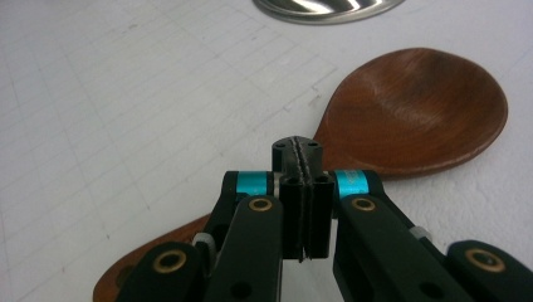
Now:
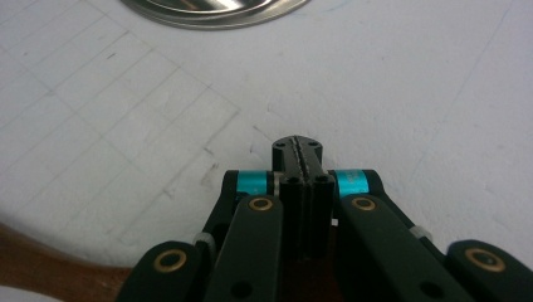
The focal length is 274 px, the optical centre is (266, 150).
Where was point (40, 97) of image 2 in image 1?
[211, 58]
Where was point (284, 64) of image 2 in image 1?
[371, 44]
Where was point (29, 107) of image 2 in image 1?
[204, 63]
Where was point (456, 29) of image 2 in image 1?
[520, 21]
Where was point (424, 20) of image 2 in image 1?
[489, 17]
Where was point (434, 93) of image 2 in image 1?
[493, 62]
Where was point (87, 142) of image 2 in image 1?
[237, 81]
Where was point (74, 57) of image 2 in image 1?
[231, 39]
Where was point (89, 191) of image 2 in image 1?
[237, 105]
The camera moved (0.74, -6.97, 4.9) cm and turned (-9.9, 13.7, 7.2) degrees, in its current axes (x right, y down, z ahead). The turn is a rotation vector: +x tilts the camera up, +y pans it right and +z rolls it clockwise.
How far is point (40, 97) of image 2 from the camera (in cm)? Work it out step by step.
In image 1: (211, 58)
Lens distortion: small
Without the rotation = (211, 58) rotated by (9.9, -13.7, -7.2) degrees = (113, 4)
Parallax in y = 4 - 97 = -93 px
Pixels from centre = 4 - 150 = -146 px
Depth = (focal length * move down - pixels from centre * move ahead) / parallax = (274 * (-6.97) - (-146) * 4.9) / (-93) = (-1909.78 - (-715.4)) / (-93) = -1194.38 / (-93) = 12.8 cm
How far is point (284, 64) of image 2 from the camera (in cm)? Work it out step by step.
In image 1: (371, 44)
Lens distortion: small
Without the rotation = (371, 44) rotated by (9.9, -13.7, -7.2) degrees = (290, -16)
Parallax in y = -16 - 64 = -80 px
Pixels from centre = -16 - 150 = -166 px
Depth = (focal length * move down - pixels from centre * move ahead) / parallax = (274 * (-6.97) - (-166) * 4.9) / (-80) = (-1909.78 - (-813.4)) / (-80) = -1096.38 / (-80) = 13.7 cm
